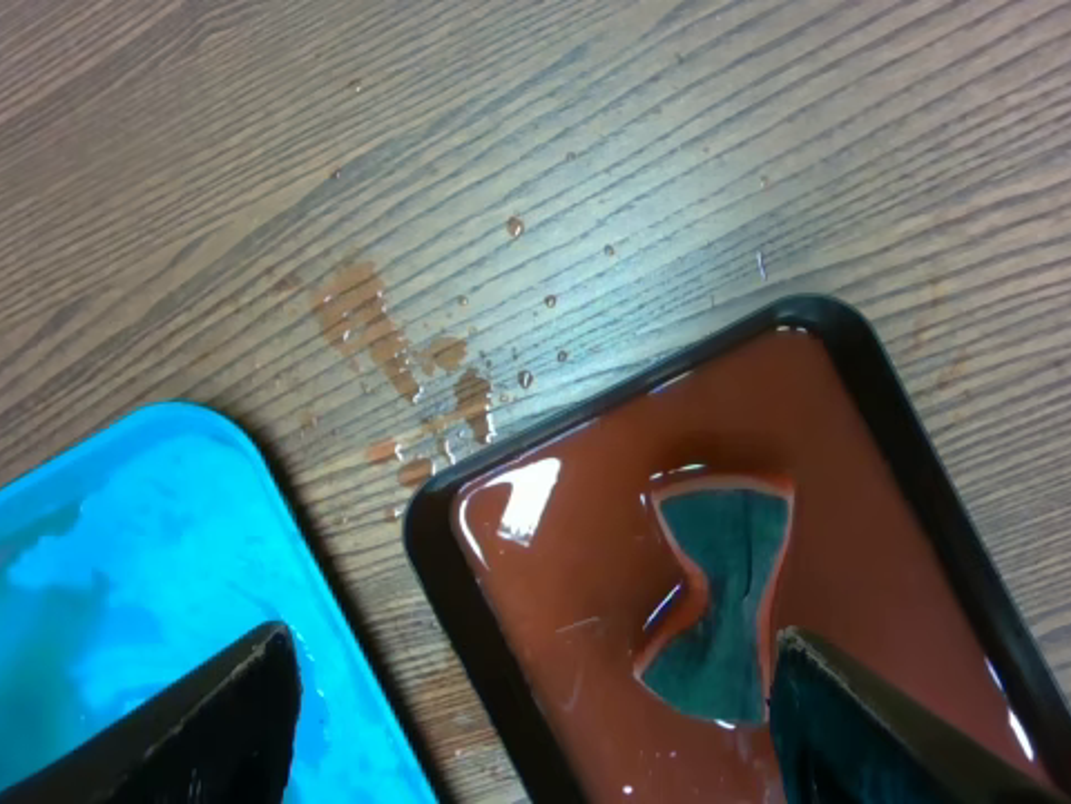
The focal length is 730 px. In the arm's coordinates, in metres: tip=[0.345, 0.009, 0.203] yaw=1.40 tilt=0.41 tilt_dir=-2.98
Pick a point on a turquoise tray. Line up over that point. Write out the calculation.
Turquoise tray: at (34, 617)
Spot straight below the gripper: (603, 461)
Error right in the picture ≈ -0.274 m
Error up in the picture ≈ -0.084 m
Picture right, in the arm's axes = (cos(yaw), sin(yaw)) = (cos(1.40), sin(1.40)) = (0.170, 0.985)
Picture up, in the arm's axes = (-sin(yaw), cos(yaw)) = (-0.985, 0.170)
Move = error right × picture right + error up × picture up = -0.274 × (0.170, 0.985) + (-0.084) × (-0.985, 0.170) = (0.036, -0.284) m
Target = tip + move = (0.345, 0.009) + (0.036, -0.284) = (0.381, -0.275) m
Distance to move = √(0.036² + (-0.284)²) = 0.286 m
Lined up already (within 0.02 m)? 0.286 ≥ 0.02, so no
